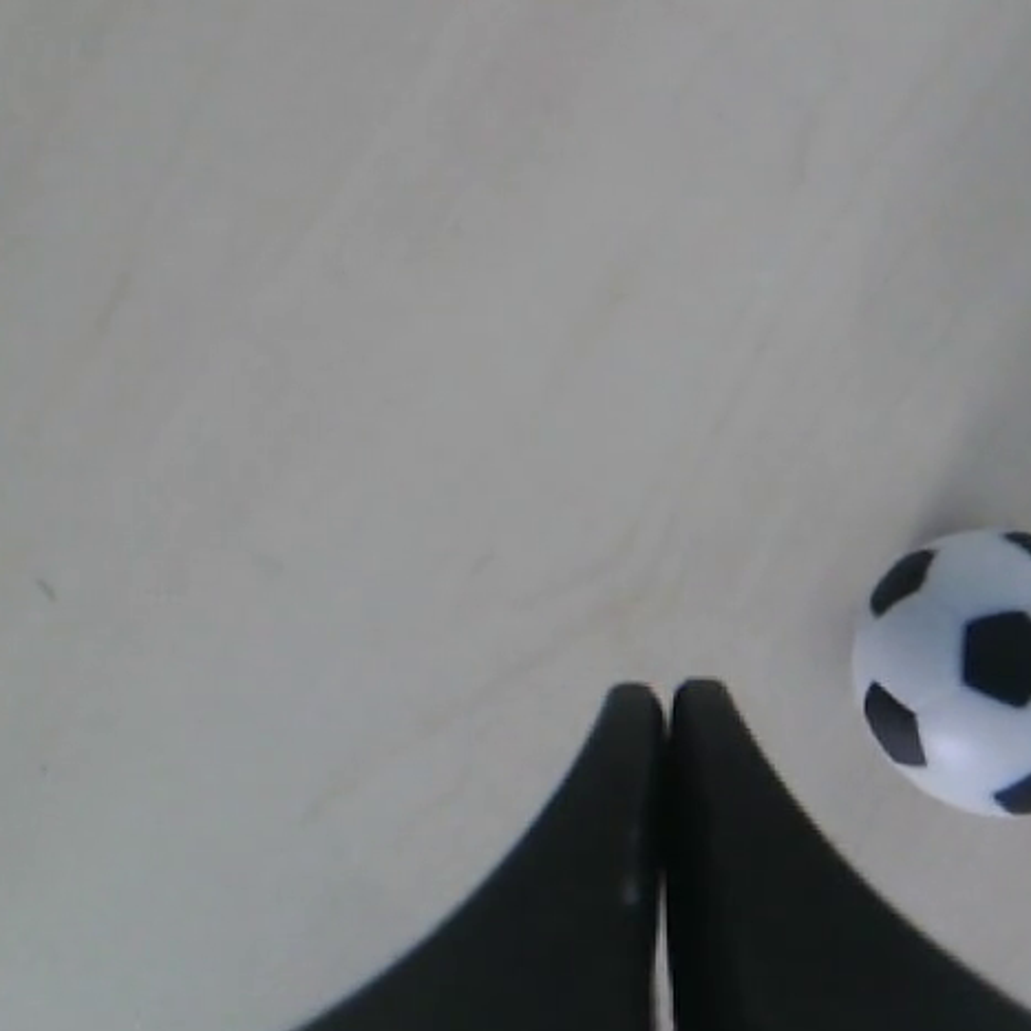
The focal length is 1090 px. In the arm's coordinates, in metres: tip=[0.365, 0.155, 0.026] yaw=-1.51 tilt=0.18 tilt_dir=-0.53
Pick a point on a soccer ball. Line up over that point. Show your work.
Soccer ball: at (996, 659)
Where the gripper would land: (644, 647)
Gap right in the picture ≈ 0.037 m
Gap up in the picture ≈ 0.010 m
Picture right, in the arm's axes = (cos(yaw), sin(yaw)) = (cos(-1.51), sin(-1.51)) = (0.061, -0.998)
Picture up, in the arm's axes = (-sin(yaw), cos(yaw)) = (0.998, 0.061)
Move = gap right × picture right + gap up × picture up = 0.037 × (0.061, -0.998) + 0.010 × (0.998, 0.061) = (0.012, -0.036) m
New position = tip + move = (0.365, 0.155) + (0.012, -0.036) = (0.377, 0.119) m
Distance to move = √(0.012² + (-0.036)²) = 0.038 m
Lined up before the move (within 0.02 m)? 0.038 ≥ 0.02, so no
